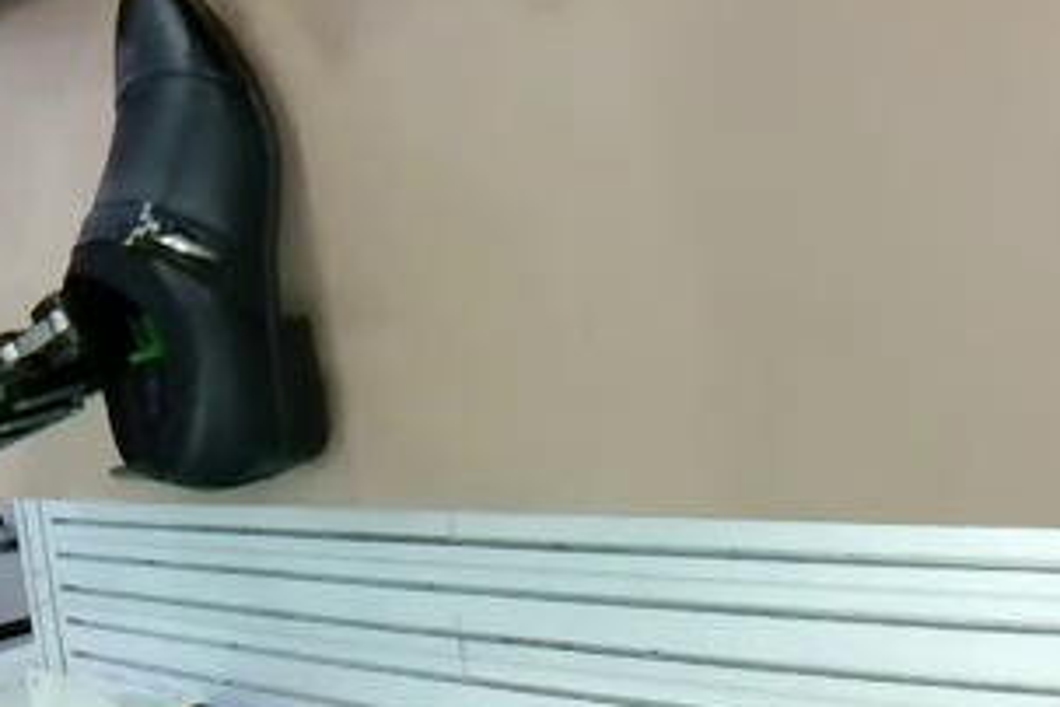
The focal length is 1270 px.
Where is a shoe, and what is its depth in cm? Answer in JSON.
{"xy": [208, 379], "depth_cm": 58.6}
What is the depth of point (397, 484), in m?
0.616
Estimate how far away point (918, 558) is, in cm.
59.2
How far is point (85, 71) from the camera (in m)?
0.711
